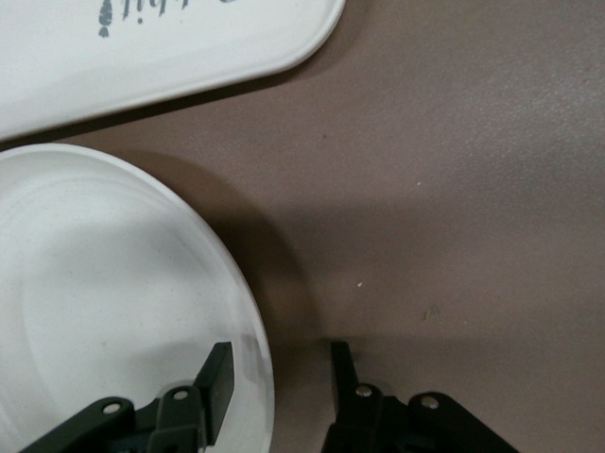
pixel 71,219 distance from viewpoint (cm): 17.6
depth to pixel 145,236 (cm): 16.6
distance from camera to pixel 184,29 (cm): 15.4
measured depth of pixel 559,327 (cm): 13.7
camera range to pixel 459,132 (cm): 13.6
